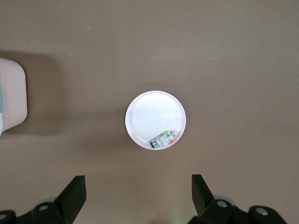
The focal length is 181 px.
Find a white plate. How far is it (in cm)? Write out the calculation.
Pixel: (150, 112)
Edge pixels: (128, 133), (182, 106)
Apparent size = √((182 - 128)² + (133 - 106)²) = 60 px
Actual size ≈ 18.6 cm
Depth = focal length × actual size / apparent size = 181 × 18.6 / 60 = 56.1 cm
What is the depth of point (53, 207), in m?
0.104
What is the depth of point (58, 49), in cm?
53.5
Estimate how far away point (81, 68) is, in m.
0.544
